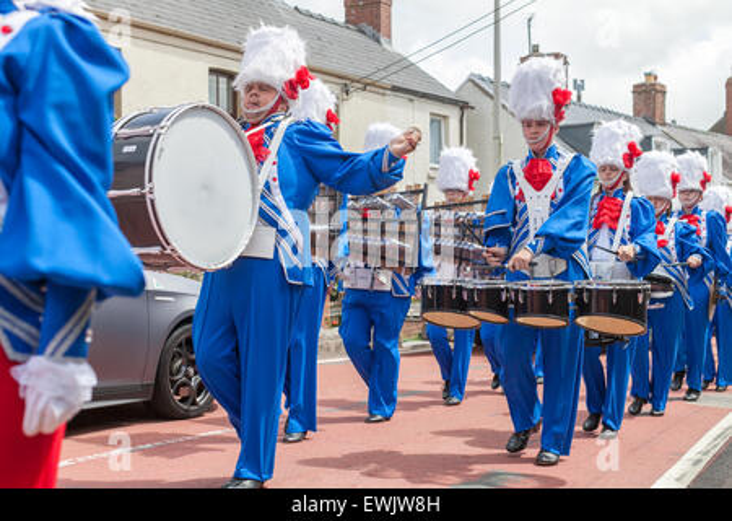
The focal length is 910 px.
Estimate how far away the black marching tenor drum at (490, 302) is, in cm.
617.2
